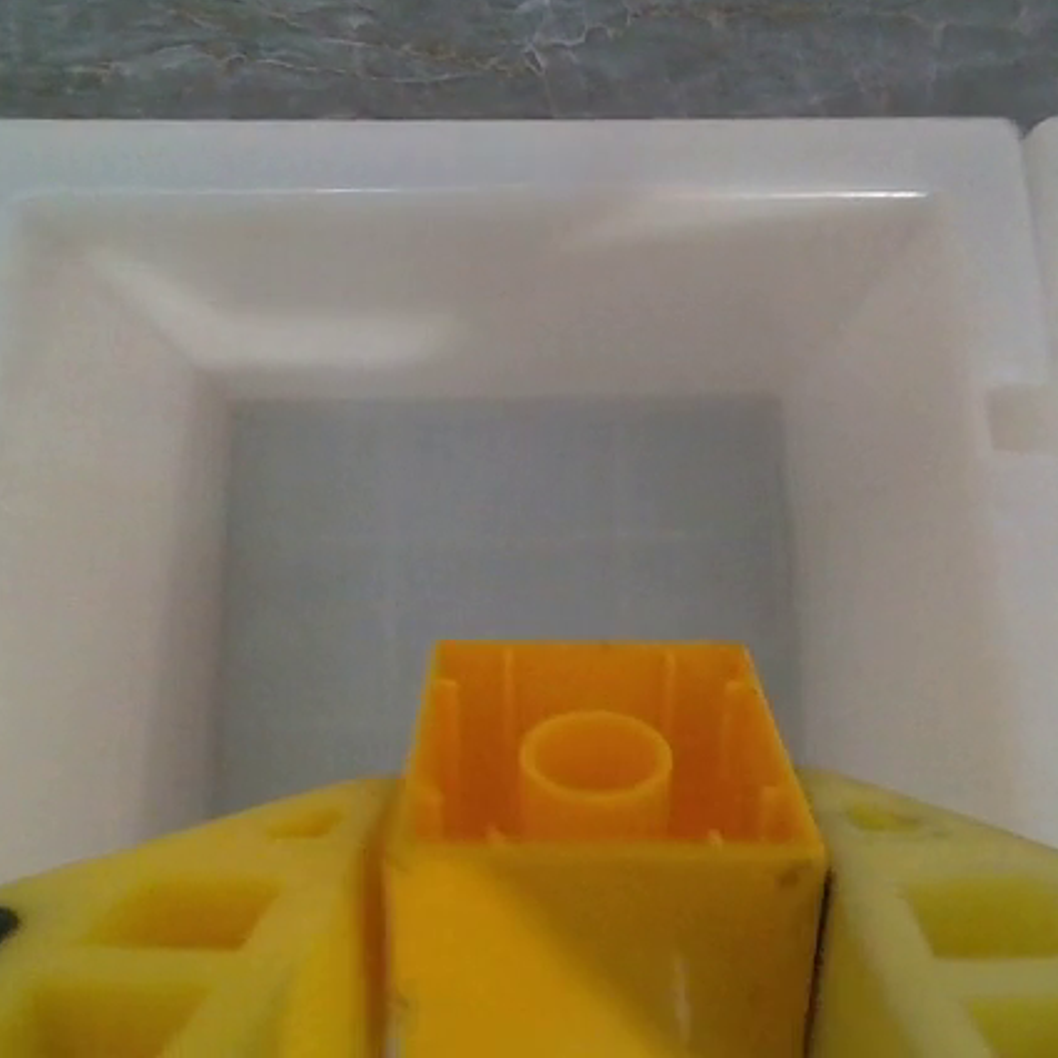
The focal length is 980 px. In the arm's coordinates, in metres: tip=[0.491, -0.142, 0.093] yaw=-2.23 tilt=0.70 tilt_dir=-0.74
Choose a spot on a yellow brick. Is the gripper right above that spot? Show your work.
Yellow brick: pixel (601, 763)
Spot straight below the gripper: (575, 825)
Offset right in the picture ≈ 0.002 m
Offset up in the picture ≈ 0.007 m
Picture right, in the arm's axes = (cos(yaw), sin(yaw)) = (cos(-2.23), sin(-2.23)) = (-0.612, -0.790)
Picture up, in the arm's axes = (-sin(yaw), cos(yaw)) = (0.790, -0.612)
Move = offset right × picture right + offset up × picture up = 0.002 × (-0.612, -0.790) + 0.007 × (0.790, -0.612) = (0.004, -0.006) m
New position = tip + move = (0.491, -0.142) + (0.004, -0.006) = (0.495, -0.148) m
Distance to move = √(0.004² + (-0.006)²) = 0.007 m
Lined up (within 0.02 m)? 0.007 < 0.02, so yes
